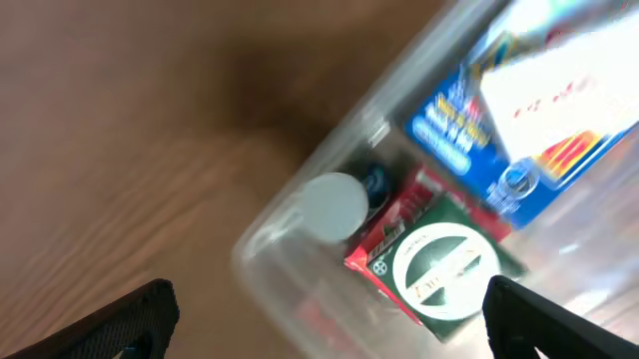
In the real world, how wide is the white cap seen at 333,205? 3.1cm
The green box seen at 444,269 is how far from the blue box seen at 479,160? 7.4cm
What's nearer the camera in this picture, the green box seen at 444,269 or the white cap seen at 333,205? The white cap
For this image, determine the depth of the blue box seen at 479,160. 20.5cm
